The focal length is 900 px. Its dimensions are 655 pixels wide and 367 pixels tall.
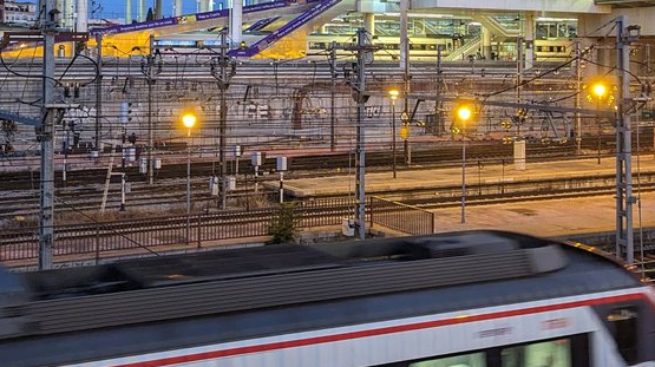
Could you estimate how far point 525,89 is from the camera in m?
35.7

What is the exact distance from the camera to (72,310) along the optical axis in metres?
5.47

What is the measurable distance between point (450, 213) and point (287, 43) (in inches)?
860

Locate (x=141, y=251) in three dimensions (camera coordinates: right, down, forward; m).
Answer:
(-3.81, 1.39, 18.25)

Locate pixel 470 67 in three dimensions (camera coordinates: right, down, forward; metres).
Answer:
(6.82, -5.57, 43.37)

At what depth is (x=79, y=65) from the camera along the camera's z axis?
116ft

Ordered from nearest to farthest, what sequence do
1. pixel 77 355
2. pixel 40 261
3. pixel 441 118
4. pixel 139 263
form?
pixel 77 355, pixel 139 263, pixel 40 261, pixel 441 118

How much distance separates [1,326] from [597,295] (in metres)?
4.49

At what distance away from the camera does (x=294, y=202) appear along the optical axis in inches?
852

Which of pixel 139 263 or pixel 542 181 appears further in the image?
pixel 542 181

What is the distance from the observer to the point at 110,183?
2554 cm

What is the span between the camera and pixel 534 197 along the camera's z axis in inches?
1018

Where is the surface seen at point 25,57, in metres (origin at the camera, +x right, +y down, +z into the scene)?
(-13.44, -5.60, 38.98)

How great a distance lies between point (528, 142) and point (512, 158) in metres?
5.57

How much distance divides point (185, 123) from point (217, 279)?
57.0 ft

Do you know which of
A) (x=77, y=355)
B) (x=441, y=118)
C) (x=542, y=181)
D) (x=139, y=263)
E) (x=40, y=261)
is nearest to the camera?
(x=77, y=355)

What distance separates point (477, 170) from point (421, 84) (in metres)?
5.22

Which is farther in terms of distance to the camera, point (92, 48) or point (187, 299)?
point (92, 48)

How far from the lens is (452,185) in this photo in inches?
1075

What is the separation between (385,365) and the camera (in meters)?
6.32

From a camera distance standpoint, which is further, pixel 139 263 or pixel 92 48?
pixel 92 48

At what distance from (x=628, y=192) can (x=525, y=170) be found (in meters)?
19.0

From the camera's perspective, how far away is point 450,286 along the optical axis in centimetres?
686
